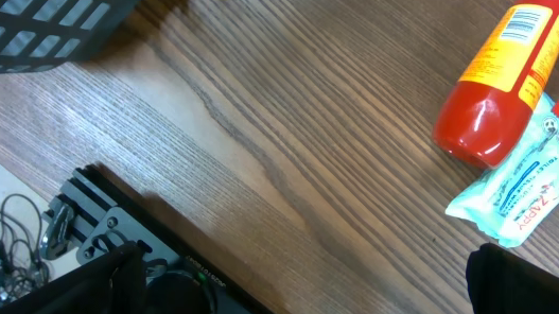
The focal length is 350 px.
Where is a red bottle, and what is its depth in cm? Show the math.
Position in the image: (493, 99)
Edges: (490, 36), (551, 71)
Span in pixels = √((551 − 490)² + (71 − 36)²) = 70 px
Actual span ≈ 4.9 cm
Depth = focal length × actual span / span in pixels = 350 × 4.9 / 70 = 24.5 cm
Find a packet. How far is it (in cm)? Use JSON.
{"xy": [512, 197], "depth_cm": 28.2}
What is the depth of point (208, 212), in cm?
32.7
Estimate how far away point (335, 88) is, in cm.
30.7
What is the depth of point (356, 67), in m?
0.30
